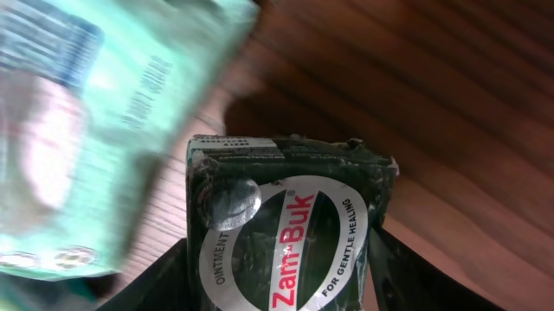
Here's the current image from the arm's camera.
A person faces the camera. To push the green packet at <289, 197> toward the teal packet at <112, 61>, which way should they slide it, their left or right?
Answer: right
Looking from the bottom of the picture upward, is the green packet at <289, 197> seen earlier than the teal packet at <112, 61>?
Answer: yes
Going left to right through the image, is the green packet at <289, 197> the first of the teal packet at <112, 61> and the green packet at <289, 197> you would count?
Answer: no
